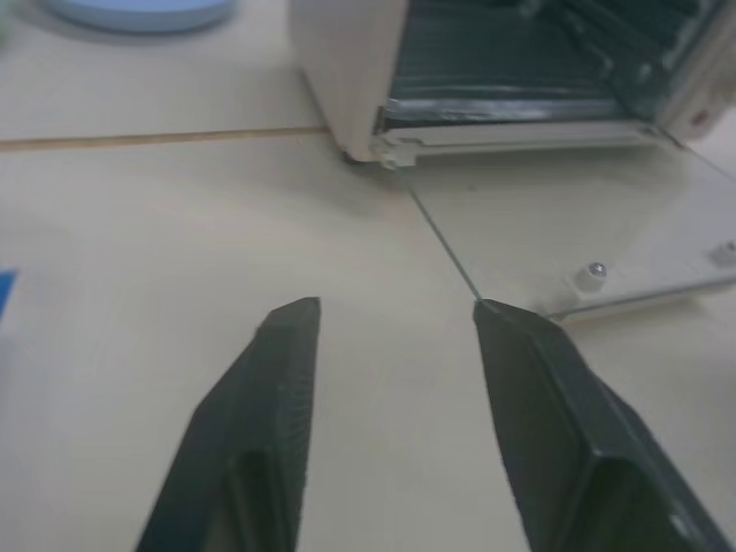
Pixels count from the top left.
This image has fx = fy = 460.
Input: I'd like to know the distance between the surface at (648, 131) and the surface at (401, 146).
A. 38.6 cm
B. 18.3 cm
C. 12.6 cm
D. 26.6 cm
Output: B. 18.3 cm
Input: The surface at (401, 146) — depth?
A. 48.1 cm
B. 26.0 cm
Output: B. 26.0 cm
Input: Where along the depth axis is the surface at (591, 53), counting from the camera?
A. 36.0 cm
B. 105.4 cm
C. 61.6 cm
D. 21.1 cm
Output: A. 36.0 cm
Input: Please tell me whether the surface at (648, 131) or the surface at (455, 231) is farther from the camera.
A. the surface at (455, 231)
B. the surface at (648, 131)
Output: B. the surface at (648, 131)
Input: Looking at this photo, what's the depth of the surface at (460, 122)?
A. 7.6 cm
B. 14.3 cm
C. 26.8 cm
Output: C. 26.8 cm
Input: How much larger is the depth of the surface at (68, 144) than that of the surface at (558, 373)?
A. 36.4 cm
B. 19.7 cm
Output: B. 19.7 cm
